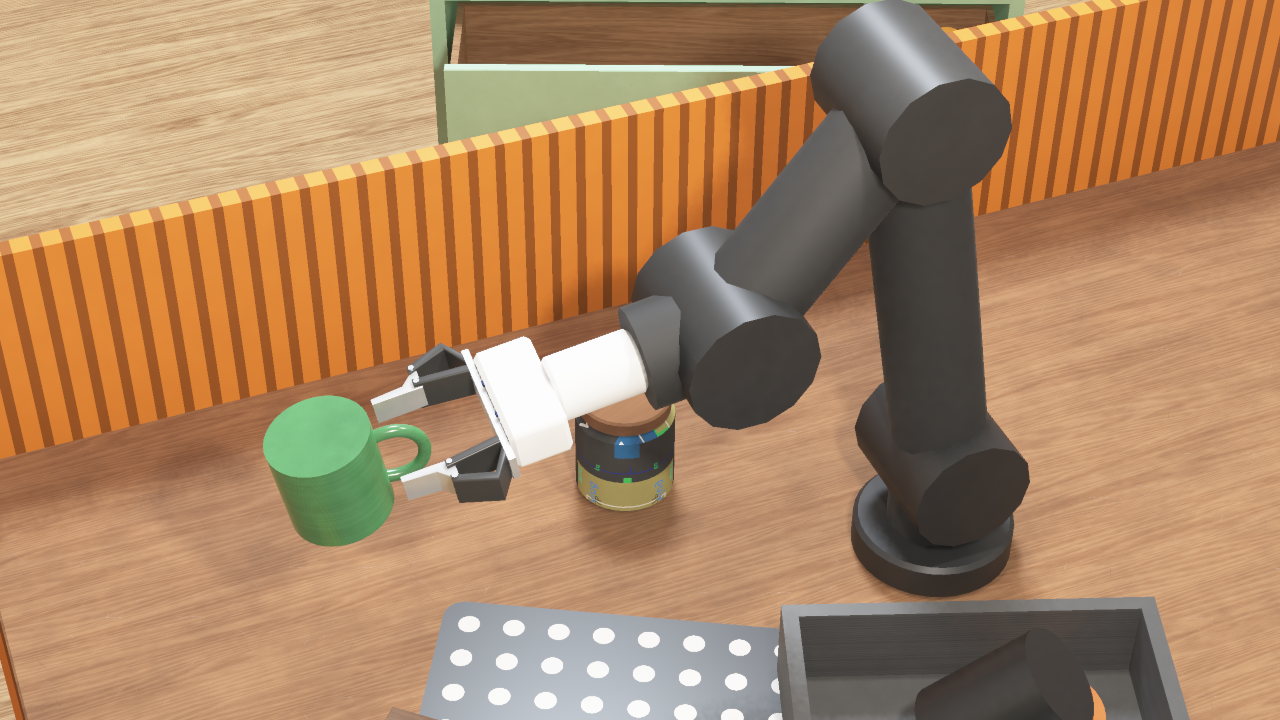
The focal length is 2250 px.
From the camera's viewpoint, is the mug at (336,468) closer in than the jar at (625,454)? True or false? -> true
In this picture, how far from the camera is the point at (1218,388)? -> 211 centimetres
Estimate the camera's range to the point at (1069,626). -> 180 centimetres
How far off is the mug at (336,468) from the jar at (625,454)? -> 40 centimetres
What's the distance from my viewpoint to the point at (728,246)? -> 165 centimetres
